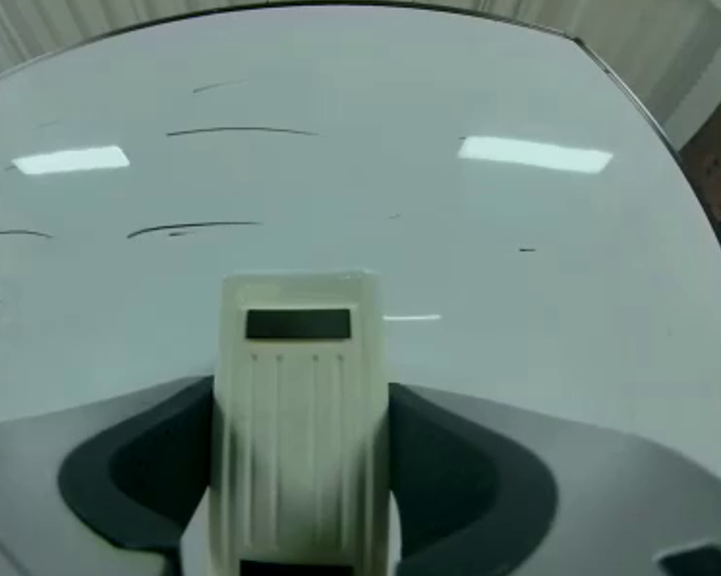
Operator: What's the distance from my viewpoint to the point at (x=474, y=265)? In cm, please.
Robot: It's roughly 15.1 centimetres from the lens.
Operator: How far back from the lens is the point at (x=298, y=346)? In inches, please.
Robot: The camera is 3.9 inches from the point at (x=298, y=346).
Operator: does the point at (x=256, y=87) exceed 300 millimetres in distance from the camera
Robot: no
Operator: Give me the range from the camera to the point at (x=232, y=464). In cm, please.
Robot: Depth: 9.0 centimetres.
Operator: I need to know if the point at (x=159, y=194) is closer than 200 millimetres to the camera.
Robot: yes
